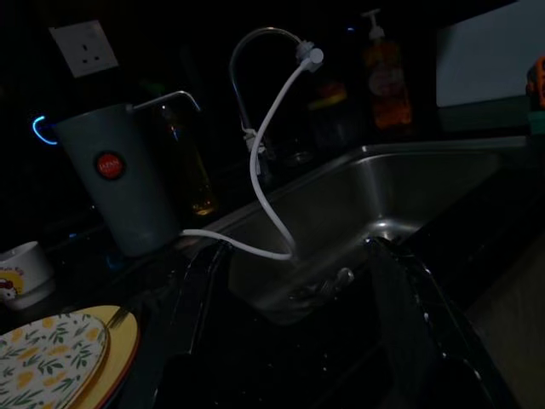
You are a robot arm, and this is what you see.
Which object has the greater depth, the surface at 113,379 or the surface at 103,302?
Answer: the surface at 103,302
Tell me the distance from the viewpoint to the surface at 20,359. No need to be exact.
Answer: ~13 inches
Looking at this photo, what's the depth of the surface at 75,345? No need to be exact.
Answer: ~13 inches
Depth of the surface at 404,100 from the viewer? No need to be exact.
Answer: ~32 inches
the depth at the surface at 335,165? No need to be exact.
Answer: ~32 inches
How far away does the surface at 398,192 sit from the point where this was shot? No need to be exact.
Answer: ~31 inches
